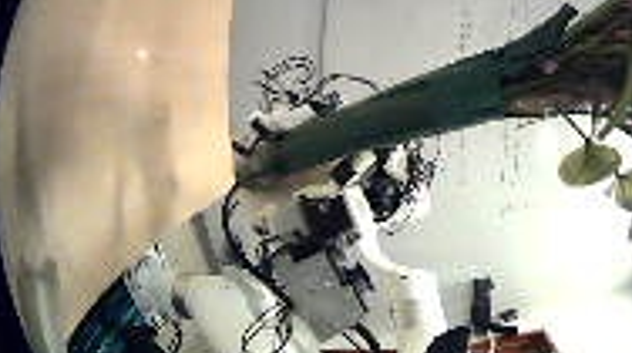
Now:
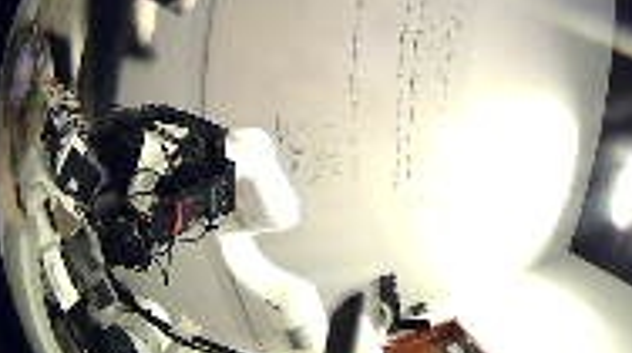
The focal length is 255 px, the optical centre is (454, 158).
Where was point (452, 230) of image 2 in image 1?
[552, 239]
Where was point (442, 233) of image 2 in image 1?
[542, 241]
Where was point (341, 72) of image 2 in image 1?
hidden
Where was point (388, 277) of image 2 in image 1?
[483, 281]
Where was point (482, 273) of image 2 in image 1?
[577, 287]
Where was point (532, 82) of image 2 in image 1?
out of view
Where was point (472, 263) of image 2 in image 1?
[568, 275]
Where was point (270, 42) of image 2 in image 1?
[382, 50]
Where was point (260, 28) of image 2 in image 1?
[372, 38]
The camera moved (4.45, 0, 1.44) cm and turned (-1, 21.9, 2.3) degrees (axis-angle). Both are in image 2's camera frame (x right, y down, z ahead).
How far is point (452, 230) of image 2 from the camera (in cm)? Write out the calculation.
Same point in image 1: (552, 239)
Lens distortion: too large to triangulate
Depth by eye ≈ 160.9 cm
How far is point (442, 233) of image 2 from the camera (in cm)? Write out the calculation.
Same point in image 1: (542, 241)
Lens distortion: small
With the camera's turn undone = (542, 241) rotated by (1, -21.9, -2.3) degrees = (444, 230)
Shift in y = 230 - 233 = -3 px, too small to triangulate
Depth by eye ≈ 157.1 cm
